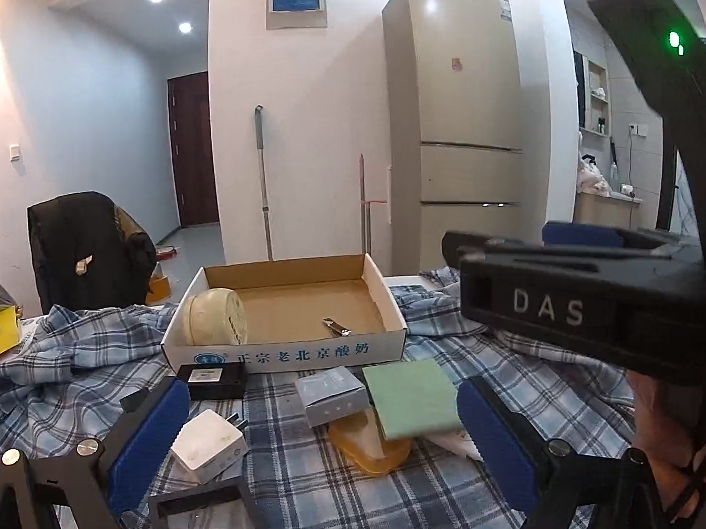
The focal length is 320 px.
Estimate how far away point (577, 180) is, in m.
1.32
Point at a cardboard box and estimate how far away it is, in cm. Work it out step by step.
Pixel: (334, 393)
Edges: (303, 404), (363, 384)
Span in pixels = √((363 - 303)² + (404 - 384)²) = 63 px
Real span ≈ 4.6 cm
Distance from the camera = focal length · real span / span in pixels = 320 · 4.6 / 63 = 23.4 cm
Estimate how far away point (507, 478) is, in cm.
6.5
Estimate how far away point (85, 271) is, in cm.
114.5
